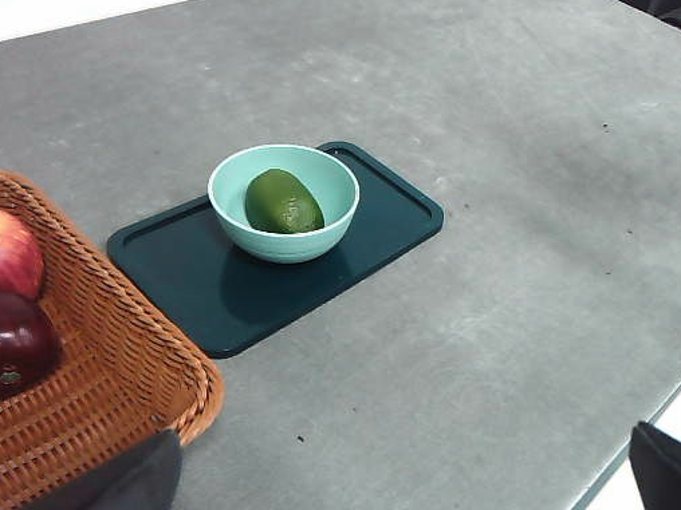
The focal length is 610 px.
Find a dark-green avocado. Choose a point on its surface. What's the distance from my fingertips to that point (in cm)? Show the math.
Where the fingertips would meet: pixel (413, 442), depth ≈ 12.3 cm
Dark-green avocado: pixel (283, 202), depth ≈ 50.5 cm
Forward = object depth − fingertip depth = 50.5 − 12.3 = 38.2 cm
Right of the fingertips ≈ -10.4 cm
Down from the fingertips ≈ -10.8 cm
Straight-line distance = √(forward² + right² + down²) = √(38.2² + (-10.4)² + (-10.8)²) = 41.0 cm
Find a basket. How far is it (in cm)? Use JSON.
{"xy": [91, 375], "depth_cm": 41.9}
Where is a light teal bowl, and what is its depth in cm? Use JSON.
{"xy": [321, 234], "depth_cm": 48.9}
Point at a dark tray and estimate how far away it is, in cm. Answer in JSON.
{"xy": [224, 297], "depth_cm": 48.8}
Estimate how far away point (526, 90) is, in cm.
78.7
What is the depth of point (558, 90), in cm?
79.4
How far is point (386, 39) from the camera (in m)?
0.832
